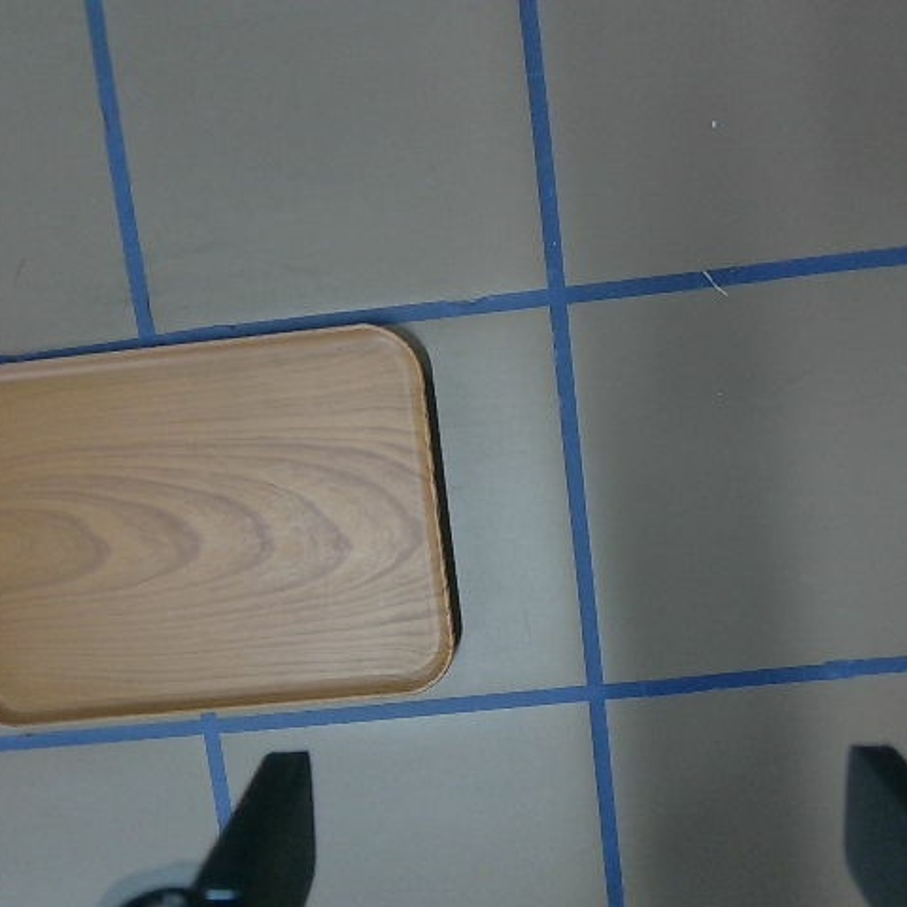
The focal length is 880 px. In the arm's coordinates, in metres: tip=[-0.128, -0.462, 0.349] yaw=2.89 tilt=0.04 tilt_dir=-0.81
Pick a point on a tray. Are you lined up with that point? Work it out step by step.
Tray: at (180, 528)
Spot straight below the gripper: (554, 498)
Offset right in the image ~ -0.227 m
Offset up in the image ~ -0.014 m
Image right, in the arm's axes = (cos(yaw), sin(yaw)) = (cos(2.89), sin(2.89)) = (-0.969, 0.249)
Image up, in the arm's axes = (-sin(yaw), cos(yaw)) = (-0.249, -0.969)
Move = offset right * image right + offset up * image up = -0.227 * (-0.969, 0.249) + (-0.014) * (-0.249, -0.969) = (0.223, -0.043) m
Goal = tip + move = (-0.128, -0.462) + (0.223, -0.043) = (0.095, -0.505) m
Distance to move = sqrt(0.223**2 + (-0.043)**2) = 0.227 m
Lined up (within 0.02 m)? 0.227 >= 0.02, so no
